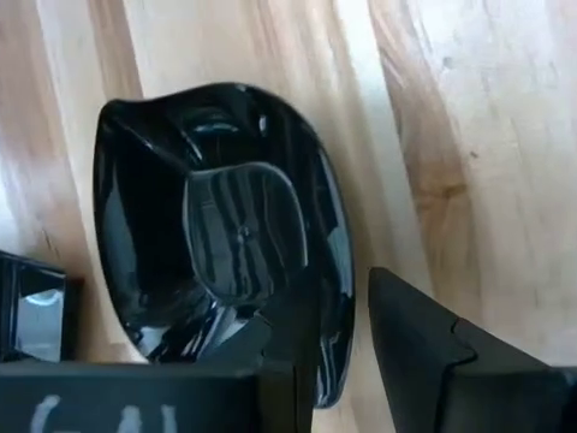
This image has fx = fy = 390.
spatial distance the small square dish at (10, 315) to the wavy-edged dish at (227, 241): 4 inches
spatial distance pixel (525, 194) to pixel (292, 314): 3 inches
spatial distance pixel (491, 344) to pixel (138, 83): 6 inches
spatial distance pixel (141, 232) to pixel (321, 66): 3 inches
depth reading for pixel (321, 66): 5 inches
